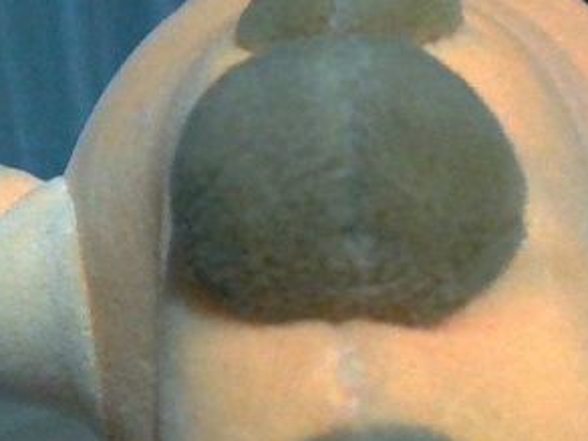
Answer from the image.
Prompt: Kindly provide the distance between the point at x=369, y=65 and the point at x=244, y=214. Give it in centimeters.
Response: 1.6

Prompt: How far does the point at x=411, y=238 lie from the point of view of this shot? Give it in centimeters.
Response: 6.3

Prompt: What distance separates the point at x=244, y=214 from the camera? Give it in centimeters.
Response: 6.5

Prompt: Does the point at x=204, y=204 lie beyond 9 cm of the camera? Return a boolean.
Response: False

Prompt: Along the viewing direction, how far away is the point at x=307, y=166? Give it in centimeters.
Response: 6.3

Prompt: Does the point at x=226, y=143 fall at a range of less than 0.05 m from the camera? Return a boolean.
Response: False

